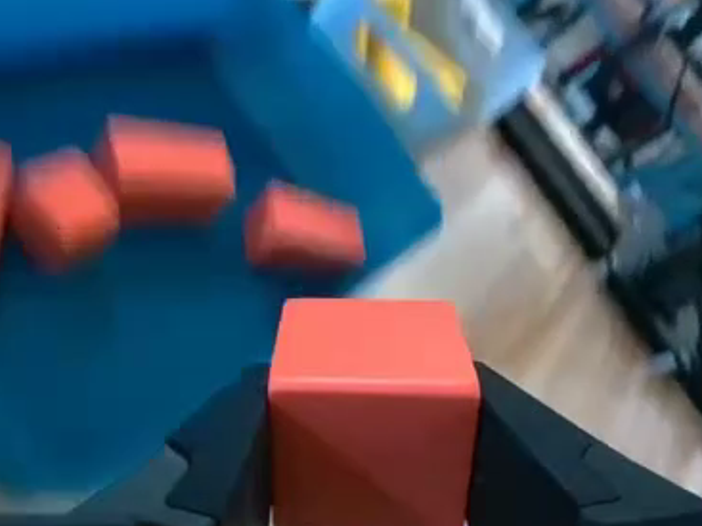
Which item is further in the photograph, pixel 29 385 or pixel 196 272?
pixel 196 272

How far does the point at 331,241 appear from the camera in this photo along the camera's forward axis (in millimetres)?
329

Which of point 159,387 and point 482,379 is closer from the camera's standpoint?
point 482,379

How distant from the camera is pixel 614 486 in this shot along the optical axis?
0.066m

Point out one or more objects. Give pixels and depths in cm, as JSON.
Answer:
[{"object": "red cube", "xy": [373, 417], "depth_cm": 8.6}]

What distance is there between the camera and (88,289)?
0.258 metres

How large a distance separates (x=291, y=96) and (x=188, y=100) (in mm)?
60

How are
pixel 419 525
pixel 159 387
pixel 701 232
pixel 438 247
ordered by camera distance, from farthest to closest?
pixel 701 232, pixel 438 247, pixel 159 387, pixel 419 525

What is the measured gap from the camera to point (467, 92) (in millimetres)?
562

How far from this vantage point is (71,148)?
0.286 m

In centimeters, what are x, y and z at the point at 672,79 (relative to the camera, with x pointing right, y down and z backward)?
(70.3, -40.2, -142.5)

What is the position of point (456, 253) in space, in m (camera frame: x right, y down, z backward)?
(0.076, -0.007, -0.465)

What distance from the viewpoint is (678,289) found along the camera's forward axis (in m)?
0.589

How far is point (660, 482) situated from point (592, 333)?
504 millimetres

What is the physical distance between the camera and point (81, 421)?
0.754 ft

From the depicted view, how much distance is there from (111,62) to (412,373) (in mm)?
301

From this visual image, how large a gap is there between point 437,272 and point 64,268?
258 mm

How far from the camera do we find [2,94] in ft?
0.896
